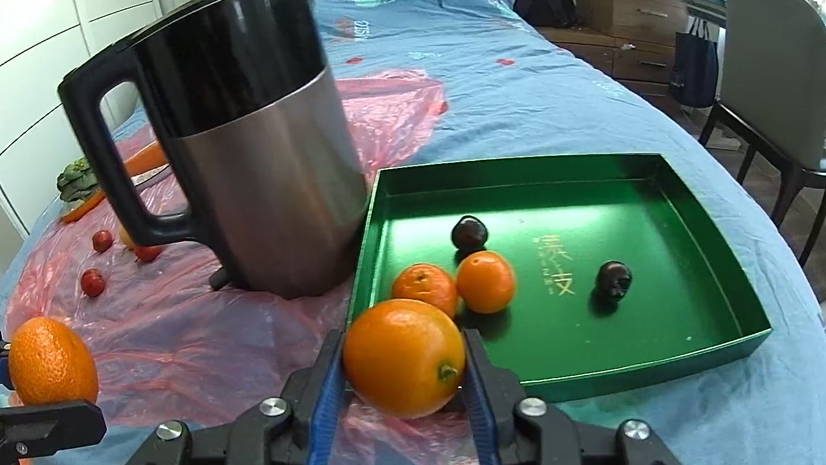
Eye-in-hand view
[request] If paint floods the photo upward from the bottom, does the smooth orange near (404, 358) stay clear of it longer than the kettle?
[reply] no
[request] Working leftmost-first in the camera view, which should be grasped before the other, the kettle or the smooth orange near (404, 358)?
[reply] the kettle
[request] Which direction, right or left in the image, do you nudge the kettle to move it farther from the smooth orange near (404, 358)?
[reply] left
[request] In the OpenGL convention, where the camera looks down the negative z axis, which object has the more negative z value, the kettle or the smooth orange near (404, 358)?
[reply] the kettle
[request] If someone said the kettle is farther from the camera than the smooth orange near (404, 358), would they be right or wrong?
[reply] right
